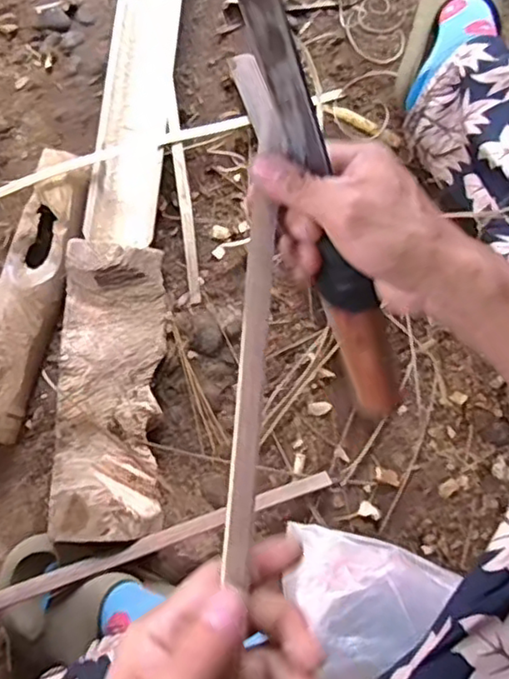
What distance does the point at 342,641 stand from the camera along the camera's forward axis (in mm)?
576

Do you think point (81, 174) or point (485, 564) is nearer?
point (485, 564)

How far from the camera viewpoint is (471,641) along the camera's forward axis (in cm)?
45.6

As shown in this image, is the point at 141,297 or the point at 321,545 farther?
the point at 141,297

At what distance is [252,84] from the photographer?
75.3cm

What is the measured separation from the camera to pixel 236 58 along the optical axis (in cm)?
75.6

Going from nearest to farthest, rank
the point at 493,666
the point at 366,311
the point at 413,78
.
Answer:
the point at 366,311
the point at 493,666
the point at 413,78

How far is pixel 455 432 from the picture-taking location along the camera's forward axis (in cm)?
73.1

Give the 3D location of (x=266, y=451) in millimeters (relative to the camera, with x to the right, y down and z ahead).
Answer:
(11, 112, 709)

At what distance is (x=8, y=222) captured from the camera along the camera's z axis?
2.363 ft

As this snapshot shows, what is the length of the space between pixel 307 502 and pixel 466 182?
0.376 m

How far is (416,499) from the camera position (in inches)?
28.36

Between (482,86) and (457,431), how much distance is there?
364mm

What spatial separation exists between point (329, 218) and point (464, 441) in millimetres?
462

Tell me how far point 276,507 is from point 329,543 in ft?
0.381

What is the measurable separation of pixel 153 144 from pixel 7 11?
28.1 centimetres

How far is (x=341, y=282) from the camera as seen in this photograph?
14.86 inches

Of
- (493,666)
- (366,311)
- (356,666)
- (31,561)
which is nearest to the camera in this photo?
(366,311)

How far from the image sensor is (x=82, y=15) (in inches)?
30.06

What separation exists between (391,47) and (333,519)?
1.825 ft

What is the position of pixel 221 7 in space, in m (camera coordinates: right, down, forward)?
(-0.042, -0.431, 0.788)

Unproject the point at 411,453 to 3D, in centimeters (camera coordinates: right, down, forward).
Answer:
(16.2, 11.4, 72.7)
